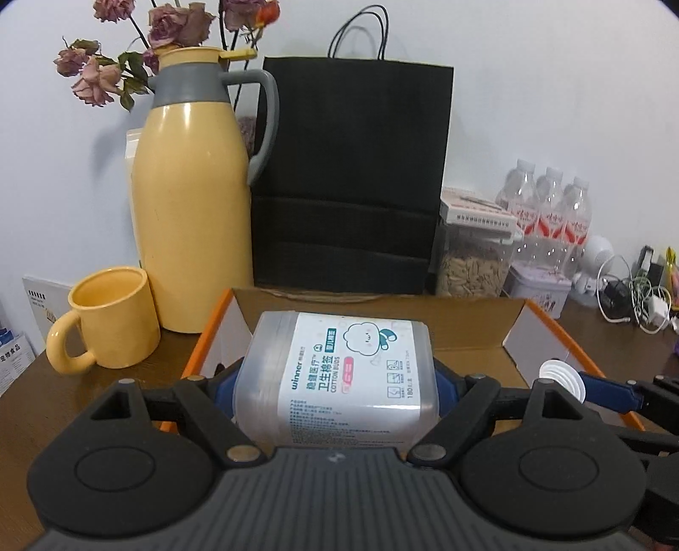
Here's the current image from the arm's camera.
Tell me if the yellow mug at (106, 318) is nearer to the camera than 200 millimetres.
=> no
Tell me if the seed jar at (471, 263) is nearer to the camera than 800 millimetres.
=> yes
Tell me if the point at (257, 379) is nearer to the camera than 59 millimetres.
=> no
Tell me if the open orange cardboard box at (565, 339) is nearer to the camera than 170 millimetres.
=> no
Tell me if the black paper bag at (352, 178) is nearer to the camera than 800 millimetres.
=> yes
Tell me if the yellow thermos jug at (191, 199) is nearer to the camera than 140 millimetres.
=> no
